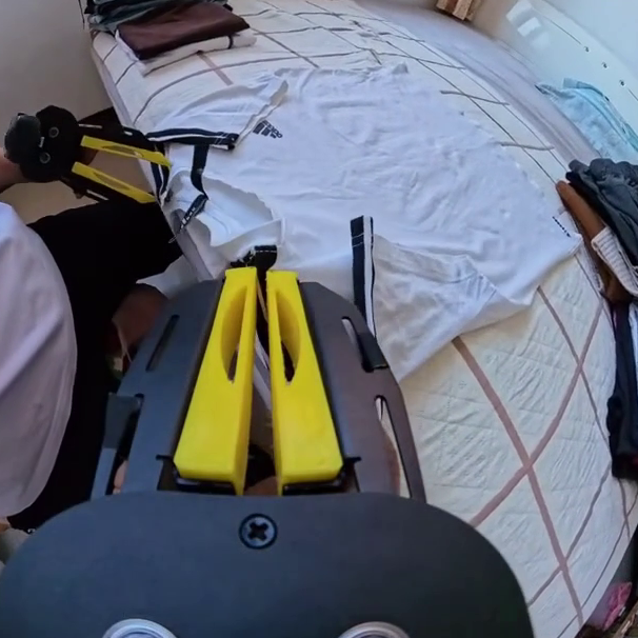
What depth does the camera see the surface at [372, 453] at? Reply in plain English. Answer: 67mm from the camera.
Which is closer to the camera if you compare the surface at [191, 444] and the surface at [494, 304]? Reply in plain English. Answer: It's the surface at [191, 444].
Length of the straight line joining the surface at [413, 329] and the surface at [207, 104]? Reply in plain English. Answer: It's about 428mm.
